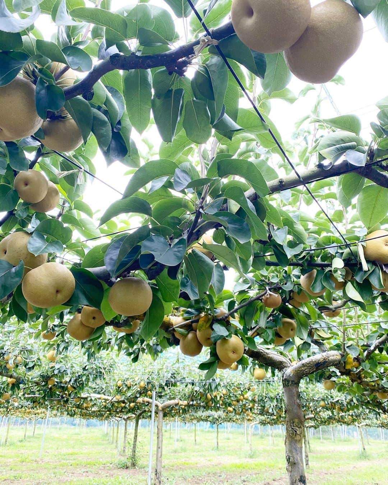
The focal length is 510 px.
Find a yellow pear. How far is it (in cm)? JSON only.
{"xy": [48, 285], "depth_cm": 92.2}
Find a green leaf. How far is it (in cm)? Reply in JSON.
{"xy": [138, 97], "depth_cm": 82.5}
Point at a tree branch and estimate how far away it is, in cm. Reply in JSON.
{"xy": [145, 62], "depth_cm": 73.1}
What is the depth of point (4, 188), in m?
1.01
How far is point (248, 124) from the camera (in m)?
0.91
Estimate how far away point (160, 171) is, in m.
0.90
